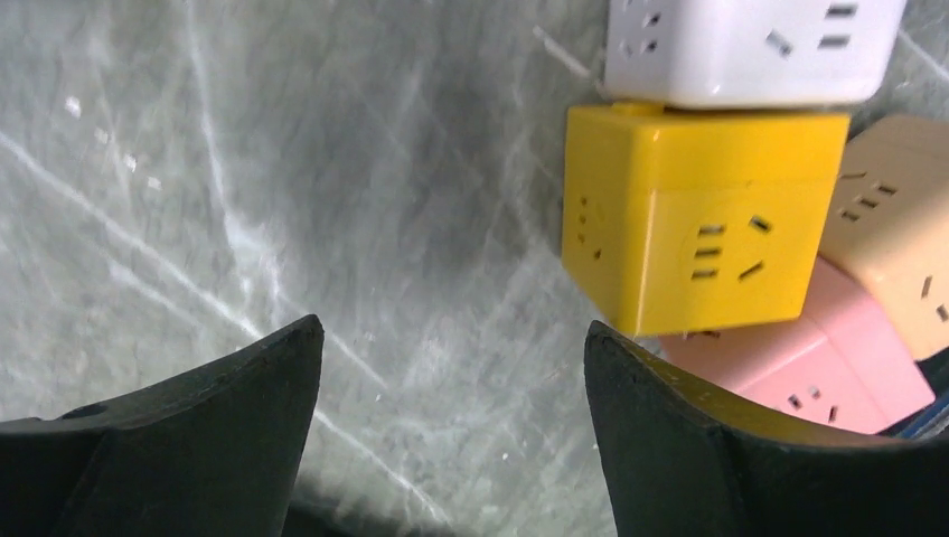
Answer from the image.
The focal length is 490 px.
the beige cube socket at pixel (884, 241) lateral offset (centimetres; count right as positive) ... +13.0
gripper advance to level with the beige cube socket at pixel (884, 241) (centimetres) ... 1.8
end effector tip to the pink cube at pixel (821, 366) distance (centimetres) ... 11.3
